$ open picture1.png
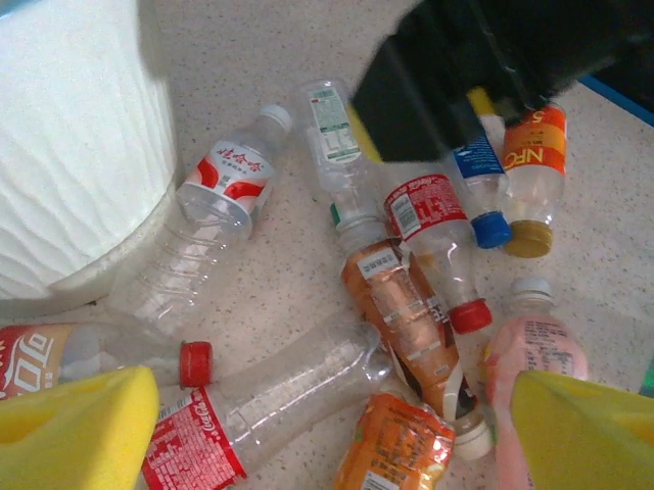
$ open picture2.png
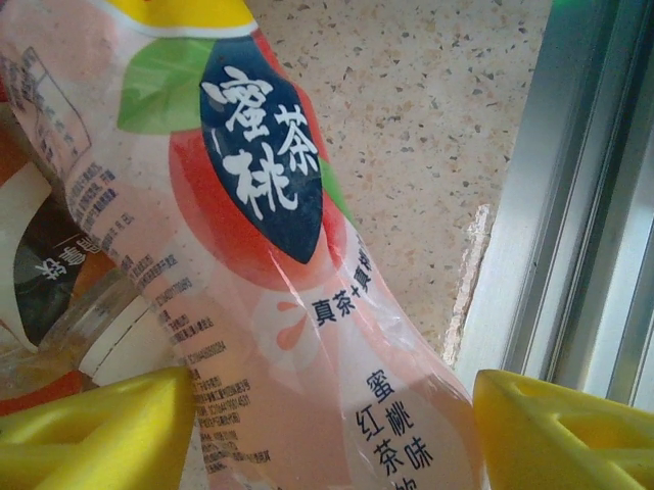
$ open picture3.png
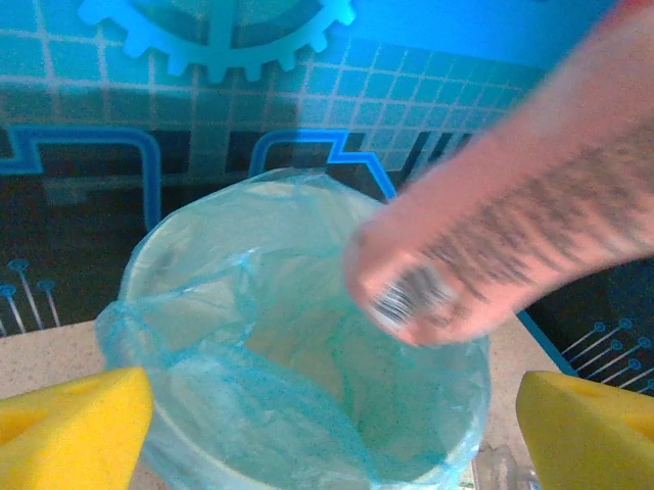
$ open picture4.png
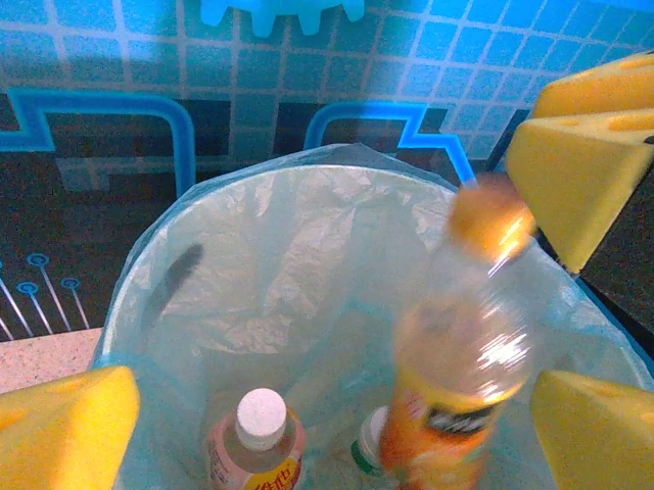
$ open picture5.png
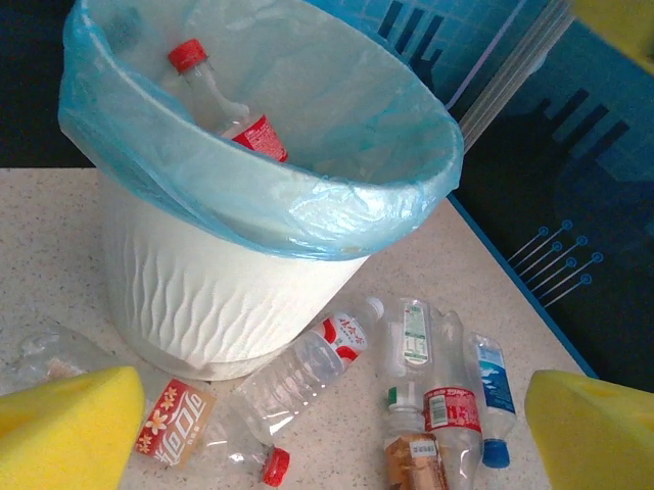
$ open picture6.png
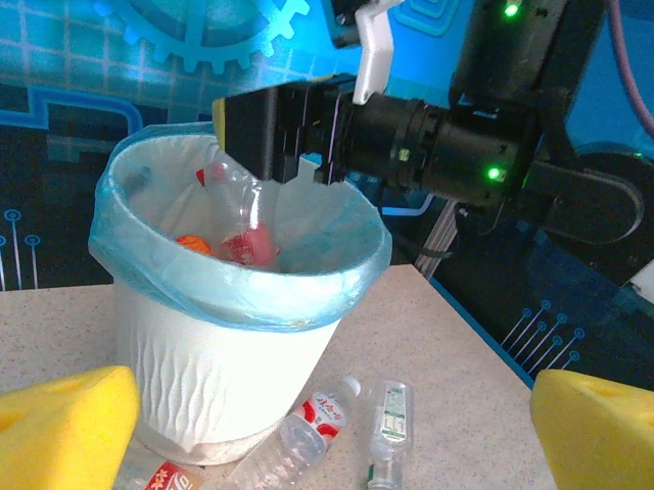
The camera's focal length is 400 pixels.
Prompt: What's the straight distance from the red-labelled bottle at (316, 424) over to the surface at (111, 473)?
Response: 41.4 centimetres.

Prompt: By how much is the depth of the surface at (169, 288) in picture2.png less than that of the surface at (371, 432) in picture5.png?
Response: 36.8 centimetres.

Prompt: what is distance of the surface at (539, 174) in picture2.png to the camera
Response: 14.8 centimetres.

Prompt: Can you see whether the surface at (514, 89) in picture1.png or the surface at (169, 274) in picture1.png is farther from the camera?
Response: The surface at (169, 274) in picture1.png.

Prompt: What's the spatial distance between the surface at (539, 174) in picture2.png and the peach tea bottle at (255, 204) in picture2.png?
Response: 12.2 centimetres.

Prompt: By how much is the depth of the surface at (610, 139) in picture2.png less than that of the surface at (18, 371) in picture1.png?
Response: 7.4 centimetres.

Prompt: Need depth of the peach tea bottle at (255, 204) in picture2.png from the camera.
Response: 7.2 centimetres.

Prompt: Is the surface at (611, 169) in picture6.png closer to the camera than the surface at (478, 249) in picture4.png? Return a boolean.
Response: False

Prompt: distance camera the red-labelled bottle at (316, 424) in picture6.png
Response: 46.5 centimetres.

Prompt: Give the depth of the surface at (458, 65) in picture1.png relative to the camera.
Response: 16.4 centimetres.

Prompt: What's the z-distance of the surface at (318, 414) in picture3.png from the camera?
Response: 24.2 centimetres.

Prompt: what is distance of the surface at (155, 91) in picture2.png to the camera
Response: 7.2 centimetres.

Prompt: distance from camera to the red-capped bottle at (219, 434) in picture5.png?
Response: 34.0 centimetres.

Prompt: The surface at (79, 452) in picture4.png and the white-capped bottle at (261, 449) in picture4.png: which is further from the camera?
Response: The white-capped bottle at (261, 449) in picture4.png.

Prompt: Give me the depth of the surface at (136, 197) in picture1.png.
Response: 25.8 centimetres.

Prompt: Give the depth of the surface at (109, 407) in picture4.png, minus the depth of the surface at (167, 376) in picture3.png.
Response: -13.4 centimetres.

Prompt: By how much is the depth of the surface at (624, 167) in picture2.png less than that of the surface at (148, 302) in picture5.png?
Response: 16.2 centimetres.

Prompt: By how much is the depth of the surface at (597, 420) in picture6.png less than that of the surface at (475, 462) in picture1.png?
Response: 21.8 centimetres.

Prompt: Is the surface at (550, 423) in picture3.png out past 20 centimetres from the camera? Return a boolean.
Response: False

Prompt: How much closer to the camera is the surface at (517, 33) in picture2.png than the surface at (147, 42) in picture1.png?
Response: 6.7 centimetres.

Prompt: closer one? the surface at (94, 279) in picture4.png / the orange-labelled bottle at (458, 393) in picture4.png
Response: The orange-labelled bottle at (458, 393) in picture4.png.

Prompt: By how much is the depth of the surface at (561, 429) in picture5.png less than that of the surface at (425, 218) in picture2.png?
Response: 6.0 centimetres.

